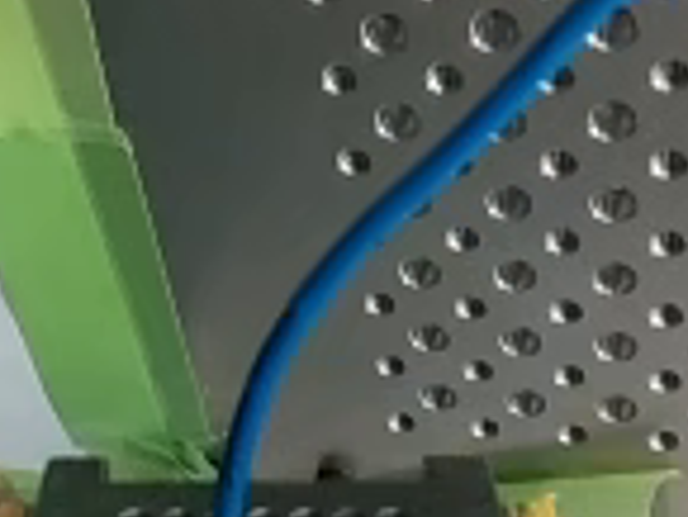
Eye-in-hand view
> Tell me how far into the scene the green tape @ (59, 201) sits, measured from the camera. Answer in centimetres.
31.9 centimeters.
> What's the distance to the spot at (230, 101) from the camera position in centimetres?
28.8 centimeters.
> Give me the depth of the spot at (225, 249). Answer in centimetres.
31.8 centimeters.
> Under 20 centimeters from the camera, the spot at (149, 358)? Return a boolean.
False
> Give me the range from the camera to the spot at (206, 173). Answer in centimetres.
30.4 centimeters.
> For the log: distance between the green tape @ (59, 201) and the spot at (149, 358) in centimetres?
5.2 centimeters.
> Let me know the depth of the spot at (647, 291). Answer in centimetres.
30.2 centimeters.
